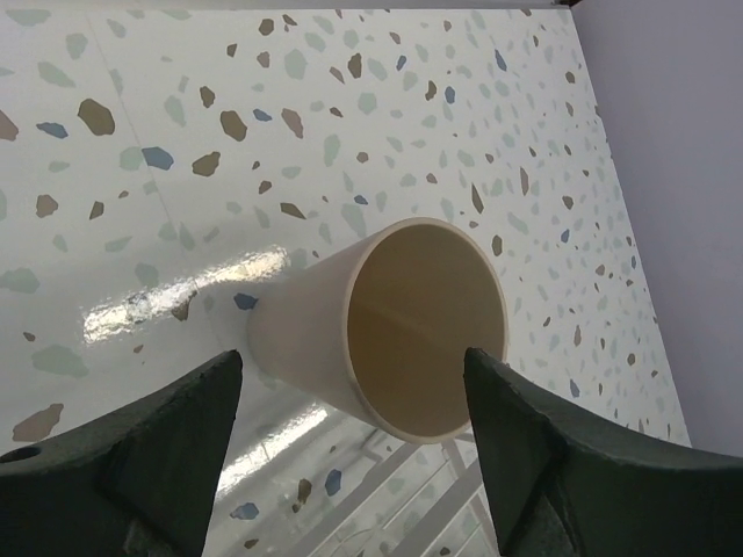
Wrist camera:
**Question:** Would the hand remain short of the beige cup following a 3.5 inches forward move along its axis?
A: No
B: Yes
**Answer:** A

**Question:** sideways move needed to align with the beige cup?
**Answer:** 0.4 inches right.

